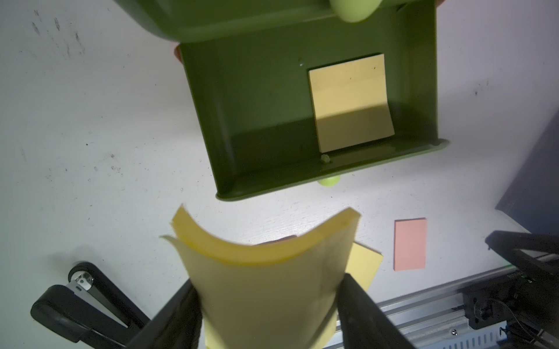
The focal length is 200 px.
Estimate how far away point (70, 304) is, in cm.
23.2
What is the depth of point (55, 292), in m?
0.23
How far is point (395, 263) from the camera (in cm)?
31.0
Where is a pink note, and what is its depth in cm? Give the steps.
Position in the image: (410, 229)
Endpoints: (409, 269), (411, 219)
Span in pixels = sqrt((411 - 409)**2 + (269 - 219)**2) = 50 px
True span ~ 7.8 cm
Distance = focal length * true span / span in pixels = 200 * 7.8 / 50 = 31.2 cm
